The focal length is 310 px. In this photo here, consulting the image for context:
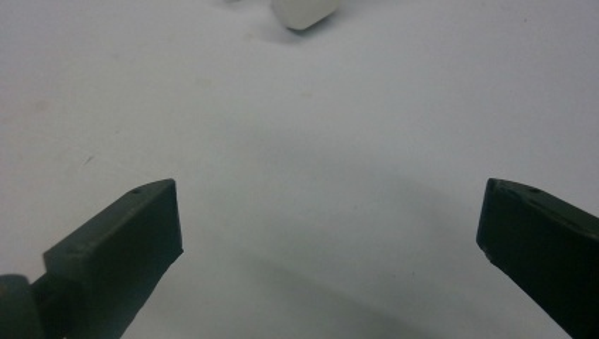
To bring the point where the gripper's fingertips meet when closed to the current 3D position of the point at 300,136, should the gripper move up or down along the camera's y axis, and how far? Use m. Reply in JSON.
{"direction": "up", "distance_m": 0.023}

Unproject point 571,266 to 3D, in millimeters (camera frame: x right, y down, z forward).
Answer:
(58, 21, 65)

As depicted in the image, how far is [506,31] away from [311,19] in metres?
0.121

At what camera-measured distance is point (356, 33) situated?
0.624 feet

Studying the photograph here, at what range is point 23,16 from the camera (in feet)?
0.672

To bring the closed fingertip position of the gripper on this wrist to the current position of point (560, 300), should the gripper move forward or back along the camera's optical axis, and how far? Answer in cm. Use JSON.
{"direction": "back", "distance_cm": 4.4}

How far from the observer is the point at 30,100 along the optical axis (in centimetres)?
17.0

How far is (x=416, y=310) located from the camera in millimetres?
119

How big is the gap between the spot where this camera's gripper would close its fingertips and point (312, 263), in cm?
3.6

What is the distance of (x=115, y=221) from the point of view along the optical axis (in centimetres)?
6.6

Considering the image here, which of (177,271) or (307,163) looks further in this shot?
(307,163)

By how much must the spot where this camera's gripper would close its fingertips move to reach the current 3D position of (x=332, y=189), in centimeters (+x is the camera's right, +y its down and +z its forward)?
(0.7, 0.3, 3.0)

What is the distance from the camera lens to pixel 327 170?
147 millimetres

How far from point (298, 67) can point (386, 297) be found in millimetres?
129

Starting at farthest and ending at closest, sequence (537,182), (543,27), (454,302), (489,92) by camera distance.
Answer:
(543,27), (489,92), (537,182), (454,302)

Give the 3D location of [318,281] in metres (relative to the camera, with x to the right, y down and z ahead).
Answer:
(0.008, 0.046, 0.124)

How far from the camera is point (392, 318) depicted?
0.118m

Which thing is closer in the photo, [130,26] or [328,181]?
[328,181]

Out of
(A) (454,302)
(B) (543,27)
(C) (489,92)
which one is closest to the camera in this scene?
(A) (454,302)

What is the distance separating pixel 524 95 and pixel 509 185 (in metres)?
0.116

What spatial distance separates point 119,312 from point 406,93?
15.9cm

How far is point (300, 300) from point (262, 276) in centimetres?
1.8

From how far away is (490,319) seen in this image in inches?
4.60

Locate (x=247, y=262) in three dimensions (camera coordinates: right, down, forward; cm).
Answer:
(-2.1, 3.9, 12.8)

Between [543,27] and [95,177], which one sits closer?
[95,177]

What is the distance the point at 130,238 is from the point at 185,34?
16.4 centimetres

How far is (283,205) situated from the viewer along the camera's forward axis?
140mm
